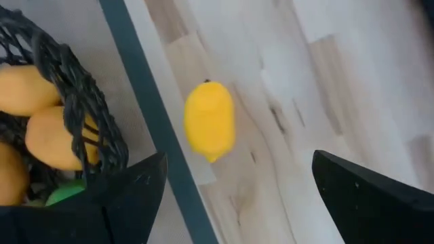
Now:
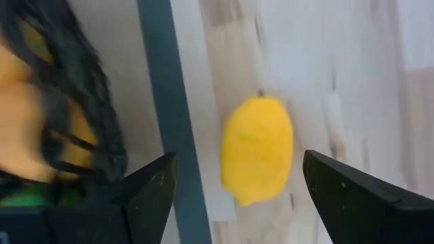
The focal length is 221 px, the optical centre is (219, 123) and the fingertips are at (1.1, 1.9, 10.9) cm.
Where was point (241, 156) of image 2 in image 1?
[199, 125]
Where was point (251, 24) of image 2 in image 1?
[195, 36]
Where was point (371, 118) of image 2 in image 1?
[294, 83]
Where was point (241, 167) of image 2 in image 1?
[199, 132]
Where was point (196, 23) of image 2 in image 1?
[157, 43]
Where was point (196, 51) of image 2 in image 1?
[161, 63]
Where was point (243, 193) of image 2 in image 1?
[207, 151]
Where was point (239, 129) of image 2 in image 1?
[193, 107]
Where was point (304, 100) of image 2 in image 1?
[243, 79]
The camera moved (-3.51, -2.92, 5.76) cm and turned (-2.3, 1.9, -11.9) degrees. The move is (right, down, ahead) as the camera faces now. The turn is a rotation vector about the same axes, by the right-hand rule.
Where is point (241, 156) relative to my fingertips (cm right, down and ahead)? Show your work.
Same point in image 1: (199, 125)
Lens distortion: small
Corrected for the turn = (199, 125) rotated by (2.3, -1.9, 11.9) degrees = (193, 111)
Shift in x = 193 - 241 = -48 px
Pixels from centre = 193 - 219 = -26 px
Depth = (focal length * move right - pixels from centre * move ahead) / shift = (221 * (-3.51) - (-26) * 5.76) / (-48) = (-775.71 - (-149.76)) / (-48) = -625.95 / (-48) = 13.0 cm
Right of the camera = (x - centre x) * depth / focal length = (241 - 219) * 13.0 / 221 = 1.3 cm
Down from the camera = (y - centre y) * depth / focal length = (156 - 123) * 13.0 / 221 = 1.9 cm
Offset = (right, down, depth) - fingertips = (1.3, 1.9, 13.0) - (1.1, 1.9, 10.9) = (0.2, 0.0, 2.1) cm
Would closing now pinch that exact spot? no
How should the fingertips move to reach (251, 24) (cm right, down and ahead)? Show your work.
Same point in image 1: (195, 36)
Lens distortion: small
Corrected for the turn = (195, 36) rotated by (2.3, -1.9, 11.9) degrees = (207, 21)
Shift in x = 207 - 251 = -44 px
Pixels from centre = 207 - 219 = -12 px
Depth = (focal length * move right - pixels from centre * move ahead) / shift = (221 * (-3.51) - (-12) * 5.76) / (-44) = (-775.71 - (-69.12)) / (-44) = -706.59 / (-44) = 16.1 cm
Right of the camera = (x - centre x) * depth / focal length = (251 - 219) * 16.1 / 221 = 2.3 cm
Down from the camera = (y - centre y) * depth / focal length = (24 - 123) * 16.1 / 221 = -7.2 cm
Offset = (right, down, depth) - fingertips = (2.3, -7.2, 16.1) - (1.1, 1.9, 10.9) = (1.2, -9.1, 5.2) cm
Would closing now pinch that exact spot? no
